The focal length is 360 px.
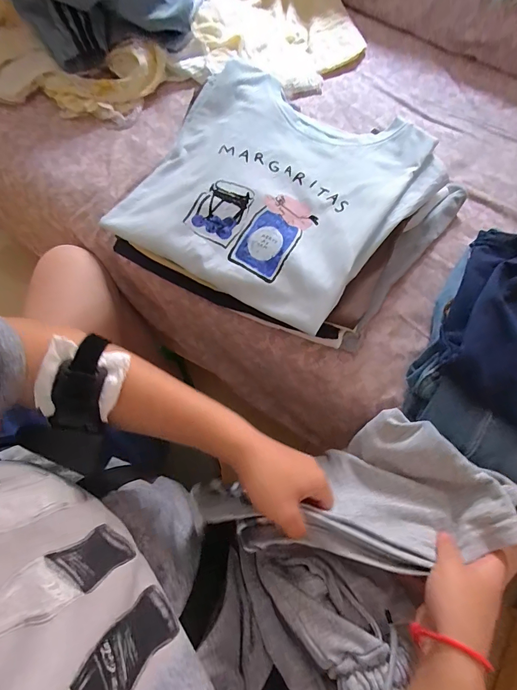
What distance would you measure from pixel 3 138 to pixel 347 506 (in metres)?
0.73

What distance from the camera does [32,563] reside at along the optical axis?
0.683 feet

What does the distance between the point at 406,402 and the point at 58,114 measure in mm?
705

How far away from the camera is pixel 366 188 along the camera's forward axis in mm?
462

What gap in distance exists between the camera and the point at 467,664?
0.814 feet

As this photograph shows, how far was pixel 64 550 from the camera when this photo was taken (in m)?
0.23

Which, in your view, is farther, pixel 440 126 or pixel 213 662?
pixel 440 126

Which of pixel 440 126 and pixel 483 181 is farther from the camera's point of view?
pixel 440 126

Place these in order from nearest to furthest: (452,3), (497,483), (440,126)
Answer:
(497,483), (440,126), (452,3)

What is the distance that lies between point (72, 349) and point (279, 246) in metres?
0.25

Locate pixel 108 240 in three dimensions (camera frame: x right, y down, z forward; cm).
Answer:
(-22.5, -15.7, 54.5)

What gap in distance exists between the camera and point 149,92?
0.61m

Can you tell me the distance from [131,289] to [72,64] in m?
0.39

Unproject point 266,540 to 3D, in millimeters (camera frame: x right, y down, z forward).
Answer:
(7, 166, 309)

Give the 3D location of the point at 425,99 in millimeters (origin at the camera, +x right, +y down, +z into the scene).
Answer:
(296, -435, 642)

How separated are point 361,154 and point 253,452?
42.3 cm

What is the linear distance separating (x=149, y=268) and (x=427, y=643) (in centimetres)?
47.5

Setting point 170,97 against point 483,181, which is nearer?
point 483,181

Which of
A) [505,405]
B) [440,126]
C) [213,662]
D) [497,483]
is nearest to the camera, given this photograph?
[213,662]

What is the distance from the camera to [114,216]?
457 mm

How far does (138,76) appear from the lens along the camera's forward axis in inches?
23.67

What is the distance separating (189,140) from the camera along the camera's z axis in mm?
501

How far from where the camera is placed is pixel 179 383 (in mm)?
311
